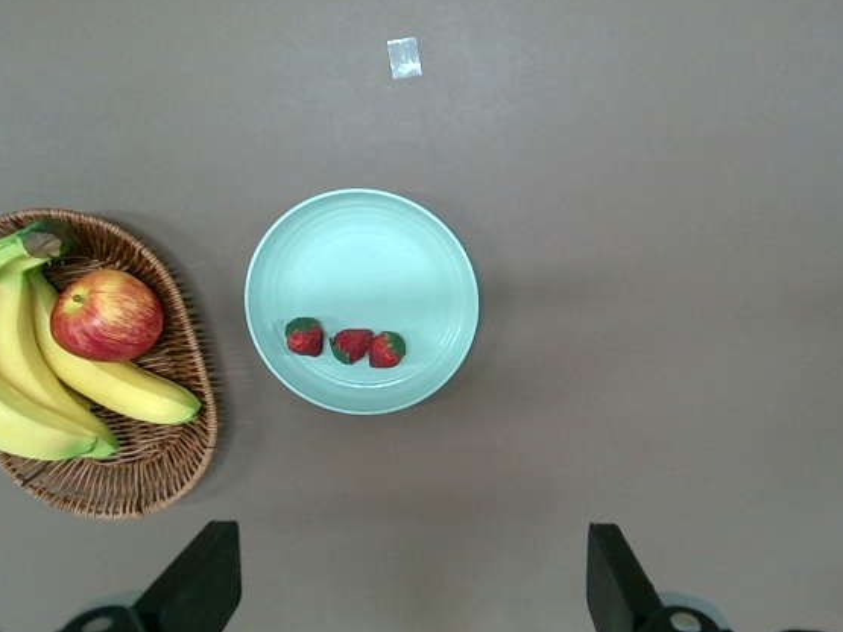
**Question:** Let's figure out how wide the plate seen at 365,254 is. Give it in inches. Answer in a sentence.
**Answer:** The estimated width of the plate seen at 365,254 is 7.8 in.

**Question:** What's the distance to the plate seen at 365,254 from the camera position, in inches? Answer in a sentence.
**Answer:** The estimated depth of the plate seen at 365,254 from the camera is 20.2 in.

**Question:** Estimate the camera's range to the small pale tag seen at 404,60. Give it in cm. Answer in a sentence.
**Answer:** In camera coordinates, the small pale tag seen at 404,60 has a depth of 48.0 cm.

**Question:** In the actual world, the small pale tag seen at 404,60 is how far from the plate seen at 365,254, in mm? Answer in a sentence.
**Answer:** The distance of the small pale tag seen at 404,60 from the plate seen at 365,254 is about 164 mm.

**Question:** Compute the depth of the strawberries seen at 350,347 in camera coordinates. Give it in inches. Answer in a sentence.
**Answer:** The strawberries seen at 350,347 appears at a camera distance of 20.1 in.

